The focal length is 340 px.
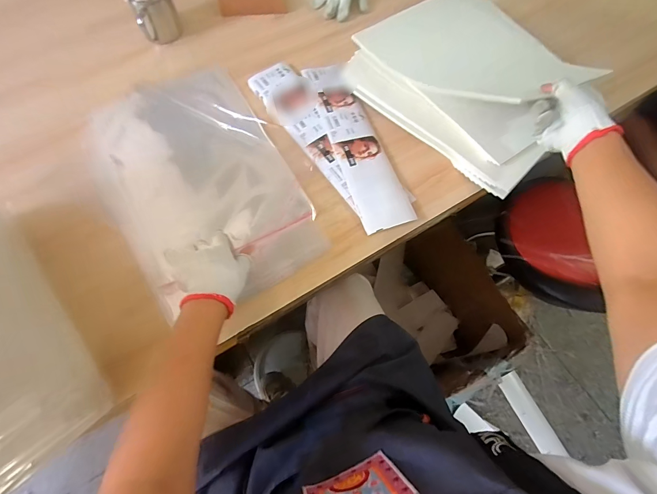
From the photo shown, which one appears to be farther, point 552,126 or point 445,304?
point 445,304

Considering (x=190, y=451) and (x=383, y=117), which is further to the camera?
(x=383, y=117)

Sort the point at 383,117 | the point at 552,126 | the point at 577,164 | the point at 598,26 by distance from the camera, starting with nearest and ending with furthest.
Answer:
the point at 577,164, the point at 552,126, the point at 383,117, the point at 598,26

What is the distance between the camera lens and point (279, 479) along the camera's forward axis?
0.407 metres

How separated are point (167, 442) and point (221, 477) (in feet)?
0.822

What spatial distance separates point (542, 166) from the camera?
2.612 ft

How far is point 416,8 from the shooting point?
2.156 ft

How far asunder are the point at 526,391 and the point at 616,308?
3.625ft

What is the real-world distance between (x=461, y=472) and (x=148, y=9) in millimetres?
891

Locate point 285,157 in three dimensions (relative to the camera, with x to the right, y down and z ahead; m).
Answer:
(-0.080, -0.167, 0.638)

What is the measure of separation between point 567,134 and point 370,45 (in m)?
0.442

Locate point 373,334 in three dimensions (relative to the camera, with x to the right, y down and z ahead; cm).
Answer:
(7.7, 14.9, 58.3)

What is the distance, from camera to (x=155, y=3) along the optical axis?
2.216 ft

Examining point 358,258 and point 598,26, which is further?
point 598,26

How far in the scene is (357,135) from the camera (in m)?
0.640

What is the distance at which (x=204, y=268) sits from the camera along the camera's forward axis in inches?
17.98

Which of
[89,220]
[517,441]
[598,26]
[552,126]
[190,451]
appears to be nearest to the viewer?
[190,451]

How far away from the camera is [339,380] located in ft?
1.845

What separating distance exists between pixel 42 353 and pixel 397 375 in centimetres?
46.6

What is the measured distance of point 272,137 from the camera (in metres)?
0.650

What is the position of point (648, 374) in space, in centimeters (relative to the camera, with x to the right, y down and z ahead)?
(23.9, 9.5, 25.5)

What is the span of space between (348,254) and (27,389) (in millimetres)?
423

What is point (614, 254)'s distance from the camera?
1.189 feet
